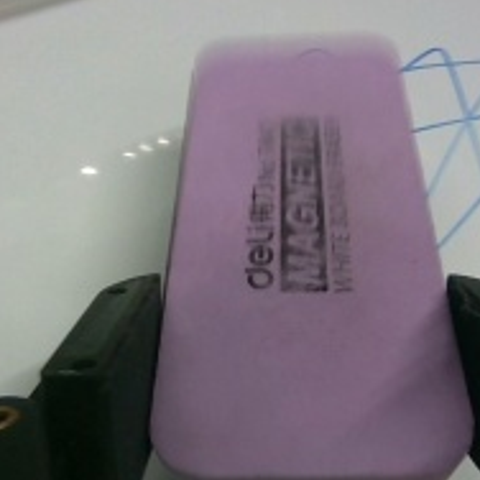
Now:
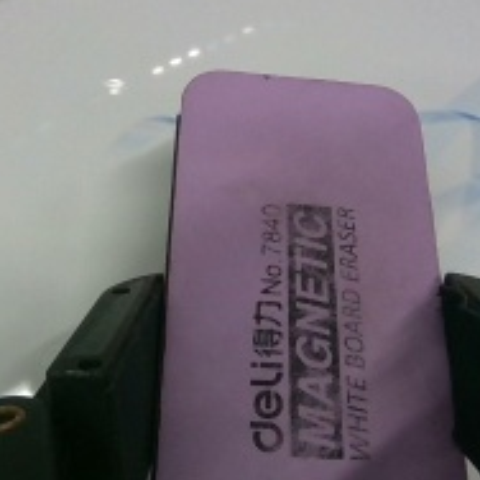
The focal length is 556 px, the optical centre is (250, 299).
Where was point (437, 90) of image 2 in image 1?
out of view
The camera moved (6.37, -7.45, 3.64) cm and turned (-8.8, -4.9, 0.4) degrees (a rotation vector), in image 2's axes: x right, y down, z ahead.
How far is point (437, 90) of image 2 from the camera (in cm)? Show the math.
Same point in image 1: out of view, so can't triangulate
Depth by eye ≈ 15.7 cm
